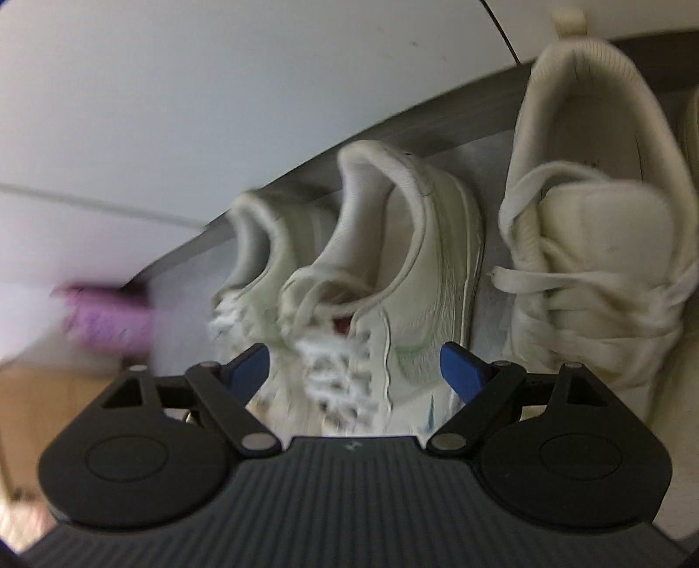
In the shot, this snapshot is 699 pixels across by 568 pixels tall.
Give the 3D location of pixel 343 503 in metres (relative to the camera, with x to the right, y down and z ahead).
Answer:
(-0.002, 0.037, 0.044)

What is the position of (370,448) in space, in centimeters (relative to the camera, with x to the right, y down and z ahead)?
(0.3, 3.2, 5.6)

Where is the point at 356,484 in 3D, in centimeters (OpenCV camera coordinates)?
(0.0, 3.5, 4.7)

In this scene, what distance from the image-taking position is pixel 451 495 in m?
0.04

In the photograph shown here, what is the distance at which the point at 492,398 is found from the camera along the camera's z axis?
72mm

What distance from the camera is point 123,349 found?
2.581 ft

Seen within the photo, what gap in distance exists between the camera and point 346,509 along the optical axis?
0.04 metres

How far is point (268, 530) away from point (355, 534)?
0.01 m

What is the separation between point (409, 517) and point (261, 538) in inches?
0.92

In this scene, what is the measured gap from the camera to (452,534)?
0.119 ft

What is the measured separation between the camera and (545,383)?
0.258 feet

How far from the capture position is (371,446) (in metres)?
0.06

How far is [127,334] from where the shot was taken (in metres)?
0.78

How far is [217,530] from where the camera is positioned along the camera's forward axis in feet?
0.11
